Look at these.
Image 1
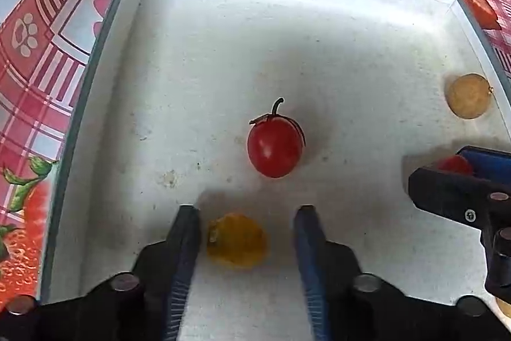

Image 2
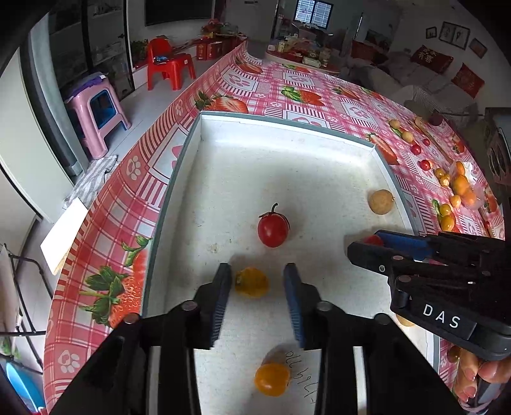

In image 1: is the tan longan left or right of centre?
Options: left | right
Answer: right
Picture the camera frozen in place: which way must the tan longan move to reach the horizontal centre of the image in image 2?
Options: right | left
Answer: left
